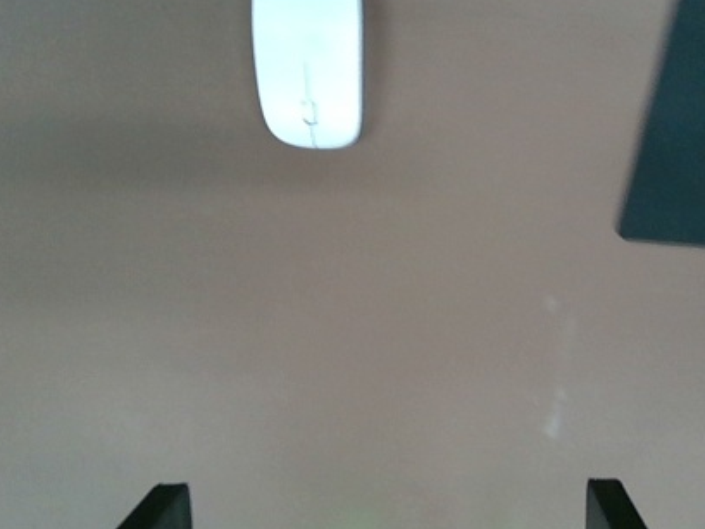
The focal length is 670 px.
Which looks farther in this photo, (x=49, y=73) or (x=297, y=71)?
(x=49, y=73)

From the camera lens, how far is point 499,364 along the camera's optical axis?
499 mm

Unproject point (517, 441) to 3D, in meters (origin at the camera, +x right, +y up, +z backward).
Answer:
(0.136, -0.145, -0.540)

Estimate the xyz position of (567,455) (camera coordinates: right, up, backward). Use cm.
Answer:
(17.9, -15.9, -54.2)

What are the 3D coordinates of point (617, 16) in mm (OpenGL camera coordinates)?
(147, 138, -351)

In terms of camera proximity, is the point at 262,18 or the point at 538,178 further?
the point at 538,178

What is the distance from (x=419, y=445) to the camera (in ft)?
1.821

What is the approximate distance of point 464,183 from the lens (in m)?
0.420

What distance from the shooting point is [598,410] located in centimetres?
51.2

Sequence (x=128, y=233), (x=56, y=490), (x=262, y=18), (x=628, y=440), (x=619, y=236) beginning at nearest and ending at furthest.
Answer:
(x=262, y=18) → (x=619, y=236) → (x=128, y=233) → (x=628, y=440) → (x=56, y=490)

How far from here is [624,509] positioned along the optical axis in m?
0.127

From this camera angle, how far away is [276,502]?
0.615 m

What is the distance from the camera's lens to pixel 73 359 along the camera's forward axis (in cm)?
54.4

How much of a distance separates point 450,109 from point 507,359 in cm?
20.1

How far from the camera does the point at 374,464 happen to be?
0.574 meters

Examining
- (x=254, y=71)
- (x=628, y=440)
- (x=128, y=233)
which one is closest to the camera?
(x=254, y=71)

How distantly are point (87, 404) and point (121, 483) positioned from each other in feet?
0.314

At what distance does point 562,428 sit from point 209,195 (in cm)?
32.6

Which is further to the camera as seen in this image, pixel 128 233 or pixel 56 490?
pixel 56 490

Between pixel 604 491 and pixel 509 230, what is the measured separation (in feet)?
1.019

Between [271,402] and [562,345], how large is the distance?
233mm

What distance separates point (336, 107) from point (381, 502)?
37.0cm

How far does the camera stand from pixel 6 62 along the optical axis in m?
0.417
